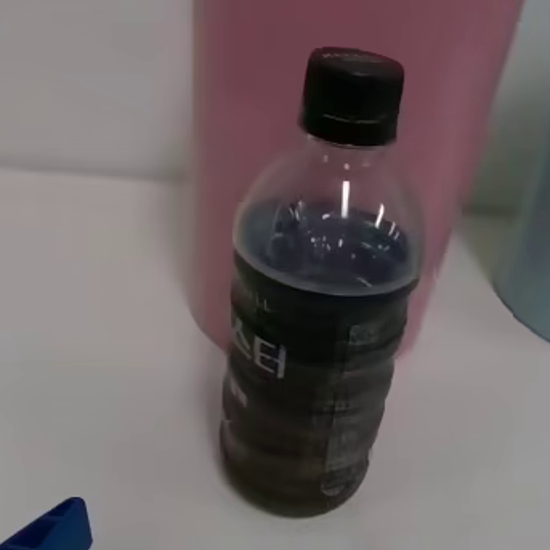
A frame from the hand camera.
Question: width check, the bottle vs 0.05 meters: is it wider
A: No B: Yes
Answer: B

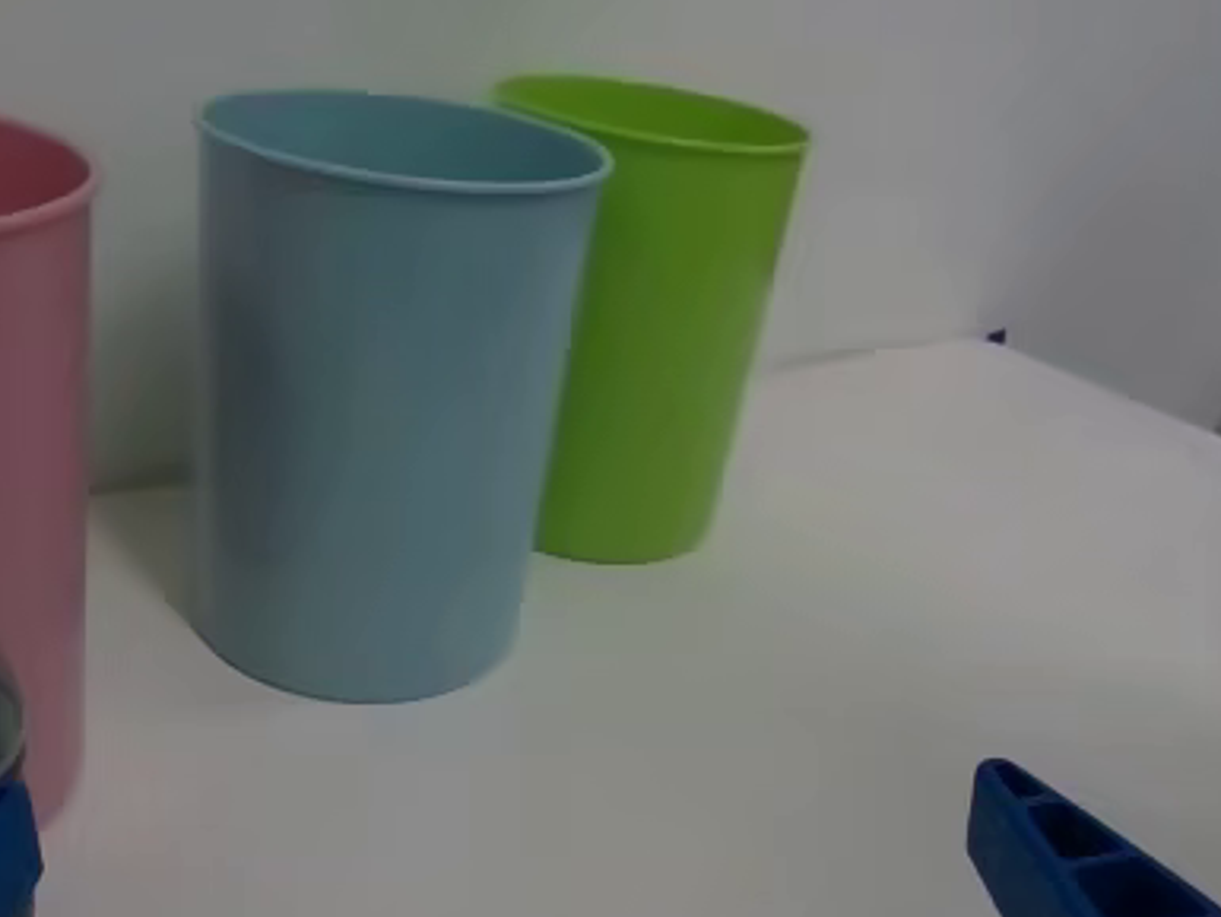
Question: width check, the light blue bin vs 0.3 meters: is it wider
A: No B: Yes
Answer: A

